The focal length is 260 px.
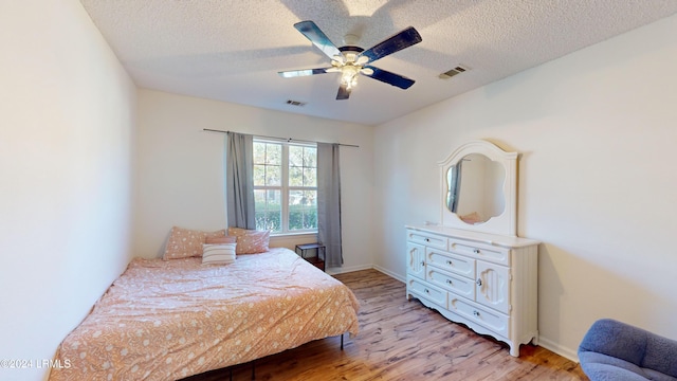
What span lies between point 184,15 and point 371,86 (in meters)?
1.82

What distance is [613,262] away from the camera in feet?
6.52

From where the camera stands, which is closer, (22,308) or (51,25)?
(22,308)

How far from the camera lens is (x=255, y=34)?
1.97 metres

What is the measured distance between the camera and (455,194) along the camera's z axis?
3217 millimetres

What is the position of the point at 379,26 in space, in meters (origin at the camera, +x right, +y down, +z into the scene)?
(0.29, -1.17, 1.85)

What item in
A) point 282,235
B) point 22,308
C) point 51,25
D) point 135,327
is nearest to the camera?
point 22,308

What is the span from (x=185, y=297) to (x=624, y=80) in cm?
371

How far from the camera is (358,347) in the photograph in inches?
91.3

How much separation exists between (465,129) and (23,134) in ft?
11.6

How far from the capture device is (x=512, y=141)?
2641 mm

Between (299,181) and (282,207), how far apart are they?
503mm

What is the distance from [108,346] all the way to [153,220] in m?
1.99

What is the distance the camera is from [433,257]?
295 centimetres

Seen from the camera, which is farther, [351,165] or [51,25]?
[351,165]

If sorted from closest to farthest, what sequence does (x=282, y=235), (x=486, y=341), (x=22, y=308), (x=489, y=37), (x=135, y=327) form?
1. (x=22, y=308)
2. (x=135, y=327)
3. (x=489, y=37)
4. (x=486, y=341)
5. (x=282, y=235)

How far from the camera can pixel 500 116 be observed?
274cm

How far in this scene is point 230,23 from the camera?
1.84 meters

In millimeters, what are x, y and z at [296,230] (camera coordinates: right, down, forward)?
(-662, 628, 4109)

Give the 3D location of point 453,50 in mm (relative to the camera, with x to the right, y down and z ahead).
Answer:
(955, -1167, 2160)

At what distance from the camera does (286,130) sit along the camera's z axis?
3.93 meters

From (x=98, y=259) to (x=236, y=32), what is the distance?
6.66 feet
